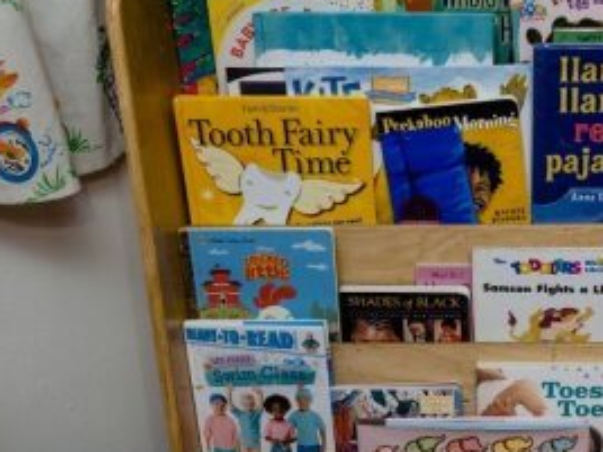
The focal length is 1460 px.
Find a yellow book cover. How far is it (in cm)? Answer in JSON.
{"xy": [275, 160], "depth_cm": 154.3}
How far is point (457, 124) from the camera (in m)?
1.541
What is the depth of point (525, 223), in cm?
158.3
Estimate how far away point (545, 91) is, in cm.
153.9
